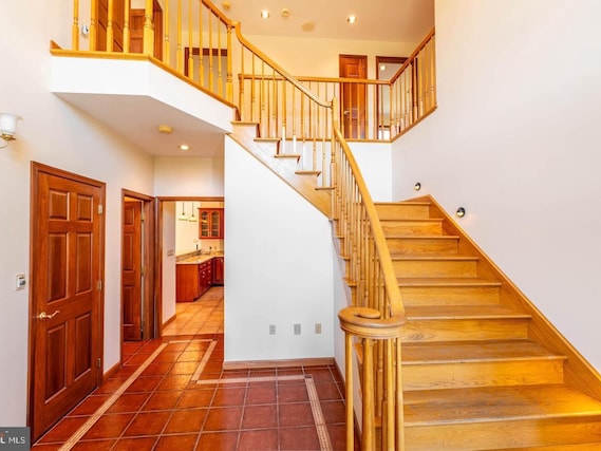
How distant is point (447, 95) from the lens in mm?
3029

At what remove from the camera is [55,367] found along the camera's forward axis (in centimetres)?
218

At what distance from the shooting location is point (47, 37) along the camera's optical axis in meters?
2.05

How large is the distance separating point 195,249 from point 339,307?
6.59 metres

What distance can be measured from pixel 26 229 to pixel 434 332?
294cm

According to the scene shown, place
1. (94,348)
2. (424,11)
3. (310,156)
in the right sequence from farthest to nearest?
(424,11)
(310,156)
(94,348)

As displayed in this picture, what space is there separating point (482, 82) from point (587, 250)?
166 centimetres

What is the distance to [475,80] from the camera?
2.61 metres

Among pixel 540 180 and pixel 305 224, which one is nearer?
pixel 540 180

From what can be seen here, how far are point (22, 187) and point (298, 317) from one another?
2602 mm

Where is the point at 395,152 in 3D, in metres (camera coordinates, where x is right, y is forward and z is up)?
(1.37, 4.15, 1.06)

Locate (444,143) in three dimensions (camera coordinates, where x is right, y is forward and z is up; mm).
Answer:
(1529, 3064, 879)

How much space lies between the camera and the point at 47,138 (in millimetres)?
2055

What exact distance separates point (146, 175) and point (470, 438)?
4.07 meters

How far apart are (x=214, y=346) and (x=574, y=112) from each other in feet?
13.3

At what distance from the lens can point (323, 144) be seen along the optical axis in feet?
10.4

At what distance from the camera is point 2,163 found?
5.60ft

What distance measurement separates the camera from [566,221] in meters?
1.79

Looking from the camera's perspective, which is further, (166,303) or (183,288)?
(183,288)

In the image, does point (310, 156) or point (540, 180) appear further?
point (310, 156)

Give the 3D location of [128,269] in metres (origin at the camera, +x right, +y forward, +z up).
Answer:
(-2.34, 3.80, -0.60)

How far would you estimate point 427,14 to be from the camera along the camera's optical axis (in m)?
4.83

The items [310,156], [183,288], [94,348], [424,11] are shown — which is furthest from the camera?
[183,288]
